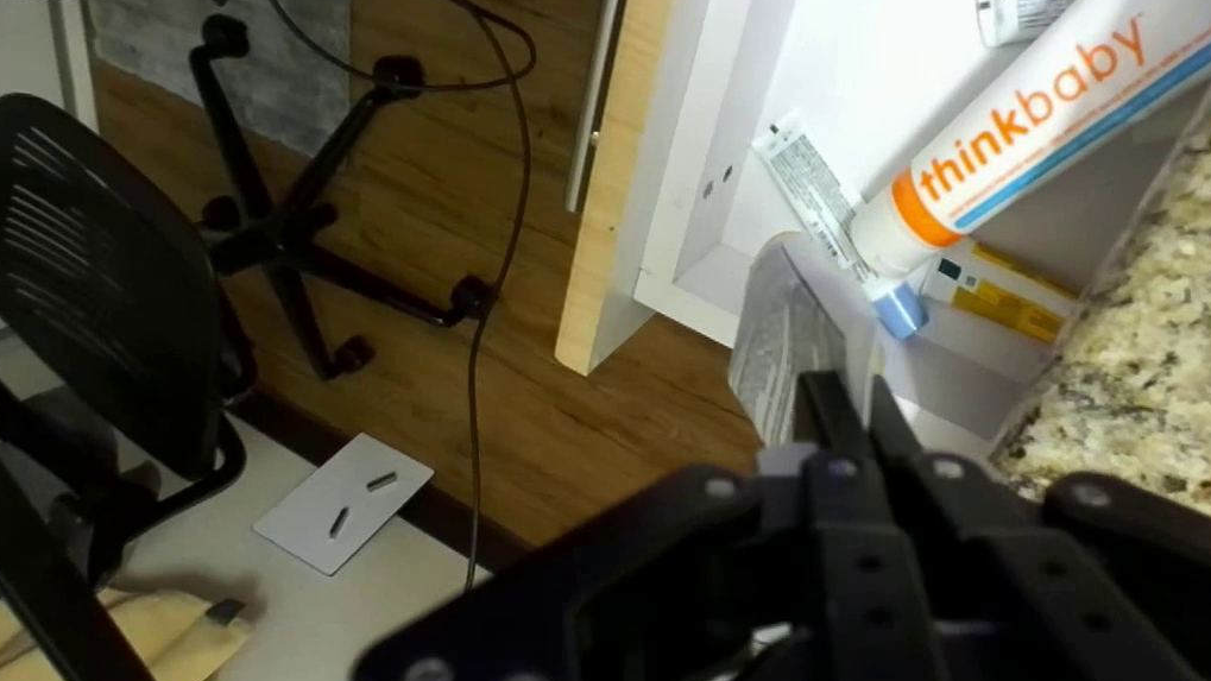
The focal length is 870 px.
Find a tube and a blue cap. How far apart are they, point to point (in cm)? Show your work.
Tube: at (1136, 43), depth ≈ 27.7 cm
Blue cap: at (899, 307), depth ≈ 38.2 cm
Difference across the image ≈ 9.6 cm
Depth difference = 38.2 − 27.7 = 10.5 cm
Straight-line distance = √(difference across the image² + depth difference²) = √(9.6² + 10.5²) = 14.2 cm
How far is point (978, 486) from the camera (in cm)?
12.4
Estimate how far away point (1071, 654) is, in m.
0.083
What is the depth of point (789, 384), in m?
0.187
